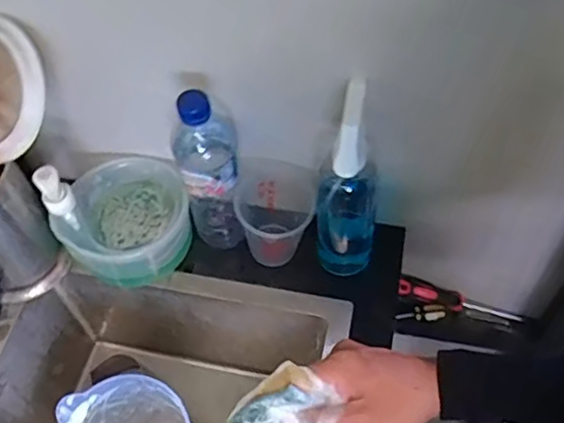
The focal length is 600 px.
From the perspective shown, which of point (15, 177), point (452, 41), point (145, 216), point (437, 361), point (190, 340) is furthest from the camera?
point (190, 340)

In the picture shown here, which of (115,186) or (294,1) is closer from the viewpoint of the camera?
(294,1)

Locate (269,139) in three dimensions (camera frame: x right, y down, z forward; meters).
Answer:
(-0.013, -0.079, 0.660)

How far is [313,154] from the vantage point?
0.658 metres

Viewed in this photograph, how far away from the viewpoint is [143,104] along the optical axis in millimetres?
673

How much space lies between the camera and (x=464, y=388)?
49.7cm

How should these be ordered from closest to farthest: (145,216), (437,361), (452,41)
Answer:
(452,41), (437,361), (145,216)

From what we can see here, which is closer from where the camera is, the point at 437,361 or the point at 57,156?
the point at 437,361

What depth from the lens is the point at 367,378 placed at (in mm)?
466

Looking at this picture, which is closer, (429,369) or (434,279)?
(429,369)

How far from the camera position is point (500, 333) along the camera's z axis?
2.792 feet

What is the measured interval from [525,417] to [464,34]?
0.301 meters

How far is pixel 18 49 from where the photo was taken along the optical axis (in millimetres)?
561

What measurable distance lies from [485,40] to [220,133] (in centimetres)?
29.9

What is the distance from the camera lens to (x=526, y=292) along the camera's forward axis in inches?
32.05

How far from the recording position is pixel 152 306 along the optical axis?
76.3 centimetres

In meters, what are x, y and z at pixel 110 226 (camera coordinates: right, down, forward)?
(-0.200, 0.017, 0.700)

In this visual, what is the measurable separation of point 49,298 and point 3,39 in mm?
330

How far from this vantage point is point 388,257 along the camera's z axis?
2.578 feet

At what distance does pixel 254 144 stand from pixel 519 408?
0.372m

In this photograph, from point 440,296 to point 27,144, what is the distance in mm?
558

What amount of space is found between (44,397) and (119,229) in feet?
0.854

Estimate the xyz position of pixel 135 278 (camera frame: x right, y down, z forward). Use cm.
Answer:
(-17.0, 7.8, 69.9)
